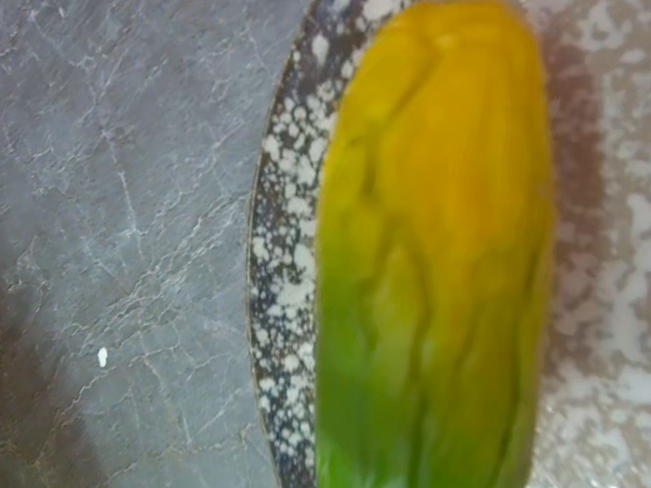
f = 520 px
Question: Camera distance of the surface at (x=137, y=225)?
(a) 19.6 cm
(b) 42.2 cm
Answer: (a)

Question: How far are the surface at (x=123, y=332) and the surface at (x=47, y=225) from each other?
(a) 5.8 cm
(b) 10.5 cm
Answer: (a)

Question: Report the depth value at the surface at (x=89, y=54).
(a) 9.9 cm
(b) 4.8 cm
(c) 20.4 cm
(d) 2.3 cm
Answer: (c)

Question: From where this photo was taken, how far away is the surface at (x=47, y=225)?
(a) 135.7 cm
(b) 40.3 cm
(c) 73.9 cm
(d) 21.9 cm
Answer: (d)

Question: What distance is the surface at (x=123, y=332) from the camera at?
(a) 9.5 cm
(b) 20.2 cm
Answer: (b)

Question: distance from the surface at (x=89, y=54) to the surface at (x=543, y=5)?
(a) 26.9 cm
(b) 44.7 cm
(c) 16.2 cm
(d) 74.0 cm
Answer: (c)

